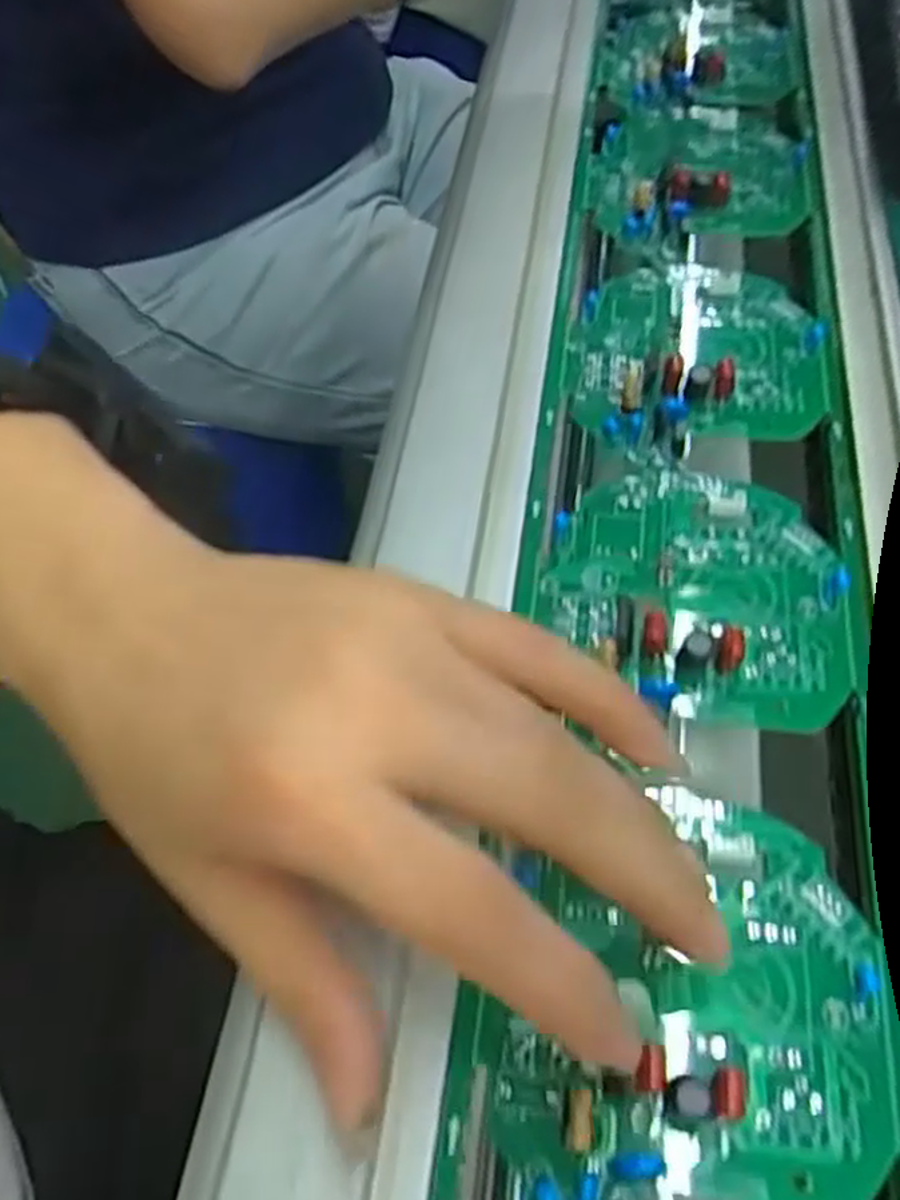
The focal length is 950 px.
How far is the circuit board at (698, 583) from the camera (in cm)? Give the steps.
Endpoints: (538, 598), (849, 598)
True size: about 8.7 cm
Size in the image = 849 - 538 = 311 px
Depth = focal length * true size / size in the image = 950 * 8.7 / 311 = 26.6 cm
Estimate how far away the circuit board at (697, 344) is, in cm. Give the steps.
Endpoints: (565, 359), (829, 357)
True size: about 8.9 cm
Size in the image = sqrt((829 - 565)^2 + (359 - 357)^2) = 264 px
Depth = focal length * true size / size in the image = 950 * 8.9 / 264 = 32.0 cm
